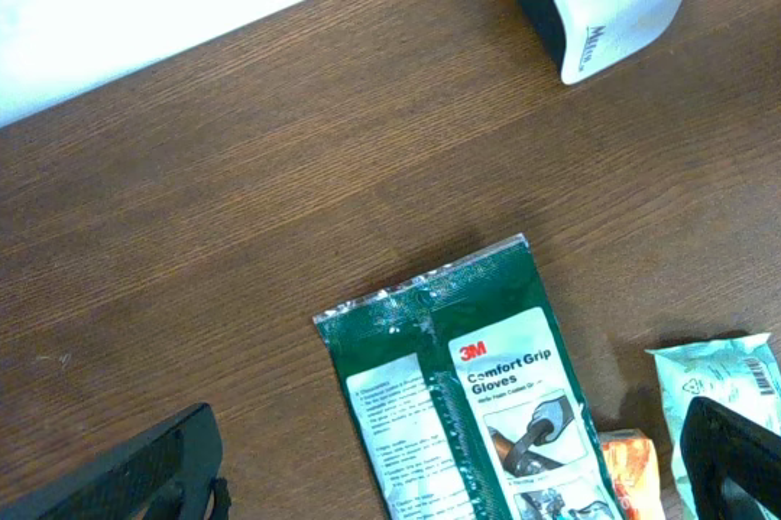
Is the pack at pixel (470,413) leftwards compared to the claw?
no
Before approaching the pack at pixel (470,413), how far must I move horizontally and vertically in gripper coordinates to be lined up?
right: 10mm, then down: 127mm
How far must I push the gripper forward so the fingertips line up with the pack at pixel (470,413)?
135mm
